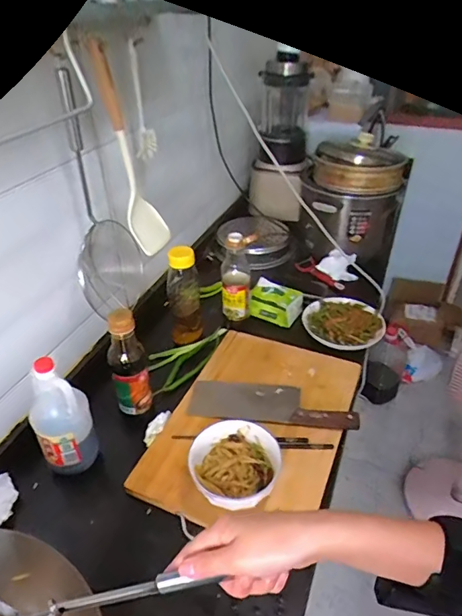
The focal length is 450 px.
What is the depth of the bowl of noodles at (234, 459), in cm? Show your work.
Edges: (187, 462), (282, 462)
Physical span parallel to the image plane ≈ 14.5 cm
Span in pixels = 282 − 187 = 95 px
Depth = focal length × physical span ÷ span in pixels = 450 × 14.5 ÷ 95 = 68.7 cm
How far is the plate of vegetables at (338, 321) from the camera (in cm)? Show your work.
Edges: (301, 316), (385, 332)
Physical span parallel to the image plane ≈ 18.8 cm
Span in pixels = √((385 − 301)² + (332 − 316)²) = 86 px
Depth = focal length × physical span ÷ span in pixels = 450 × 18.8 ÷ 86 = 98.4 cm
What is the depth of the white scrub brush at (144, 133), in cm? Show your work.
Edges: (138, 37), (148, 160)
Physical span parallel to the image plane ≈ 22.3 cm
Span in pixels = √((148 − 138)² + (160 − 37)²) = 123 px
Depth = focal length × physical span ÷ span in pixels = 450 × 22.3 ÷ 123 = 81.6 cm
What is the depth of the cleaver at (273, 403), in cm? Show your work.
Edges: (189, 398), (359, 414)
Physical span parallel to the image plane ≈ 31.0 cm
Span in pixels = √((359 − 189)² + (414 − 398)²) = 171 px
Depth = focal length × physical span ÷ span in pixels = 450 × 31.0 ÷ 171 = 81.6 cm
